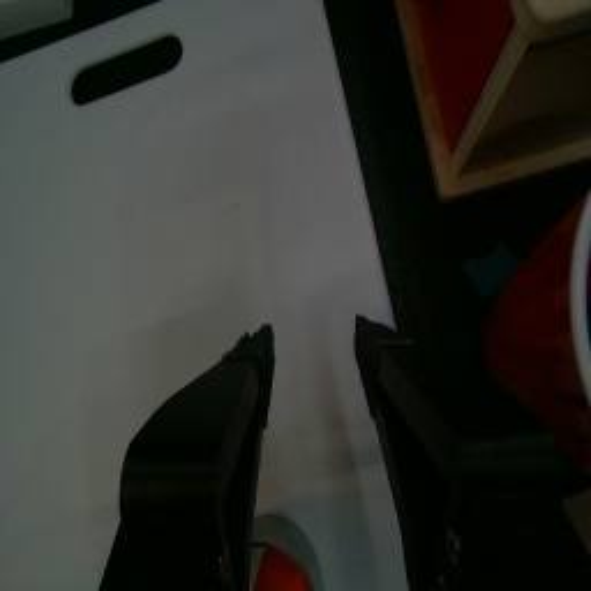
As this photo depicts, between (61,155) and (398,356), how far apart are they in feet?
0.756

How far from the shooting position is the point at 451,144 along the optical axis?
189 mm

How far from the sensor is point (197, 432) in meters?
0.077

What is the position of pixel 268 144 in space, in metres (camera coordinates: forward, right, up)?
(0.213, -0.014, 0.067)

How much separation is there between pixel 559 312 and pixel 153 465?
116mm

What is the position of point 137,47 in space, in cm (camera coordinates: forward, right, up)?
(23.3, -10.1, 12.1)

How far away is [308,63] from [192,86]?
0.237ft

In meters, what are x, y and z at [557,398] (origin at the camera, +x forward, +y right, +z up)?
(0.116, 0.086, -0.025)

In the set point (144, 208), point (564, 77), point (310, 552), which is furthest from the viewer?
point (144, 208)

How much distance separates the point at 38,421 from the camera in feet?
0.675

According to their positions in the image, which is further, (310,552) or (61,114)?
(61,114)

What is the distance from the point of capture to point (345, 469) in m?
0.183

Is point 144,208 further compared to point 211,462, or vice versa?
point 144,208

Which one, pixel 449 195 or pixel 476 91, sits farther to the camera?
pixel 449 195

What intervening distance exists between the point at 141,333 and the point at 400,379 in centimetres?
15.7

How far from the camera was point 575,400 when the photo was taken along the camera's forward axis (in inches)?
4.14

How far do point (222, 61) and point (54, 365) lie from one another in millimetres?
171

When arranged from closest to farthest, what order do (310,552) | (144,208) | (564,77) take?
(564,77)
(310,552)
(144,208)

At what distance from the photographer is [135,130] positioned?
224 mm

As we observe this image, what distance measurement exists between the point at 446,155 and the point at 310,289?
0.091 m

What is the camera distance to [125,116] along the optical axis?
0.742 ft

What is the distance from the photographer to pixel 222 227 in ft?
0.684

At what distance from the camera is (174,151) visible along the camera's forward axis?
219mm
